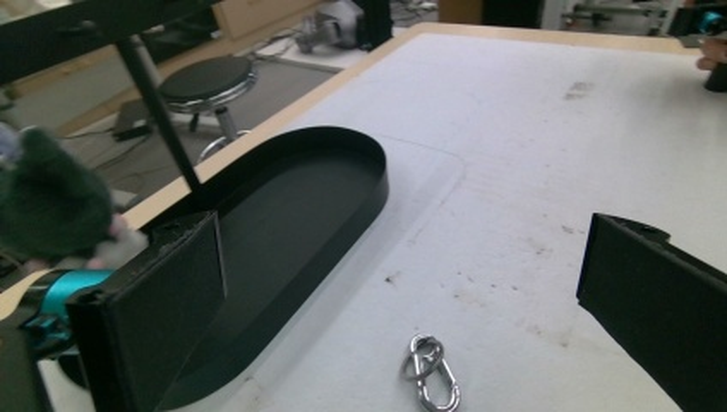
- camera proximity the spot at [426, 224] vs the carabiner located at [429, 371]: carabiner located at [429, 371]
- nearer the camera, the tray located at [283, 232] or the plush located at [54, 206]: plush
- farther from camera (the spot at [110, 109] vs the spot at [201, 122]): spot at [110, 109]
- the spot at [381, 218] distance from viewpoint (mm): 326
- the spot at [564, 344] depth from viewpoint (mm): 225
